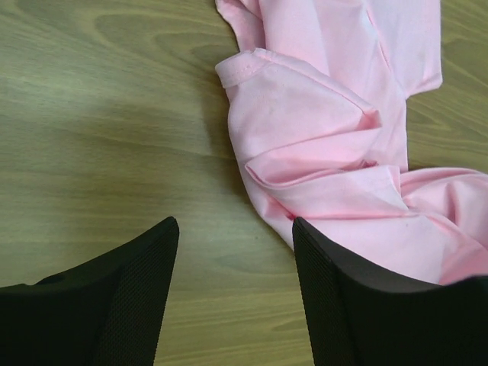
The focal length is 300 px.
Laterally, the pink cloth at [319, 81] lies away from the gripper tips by two inches right.
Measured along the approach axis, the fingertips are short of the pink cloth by four inches.
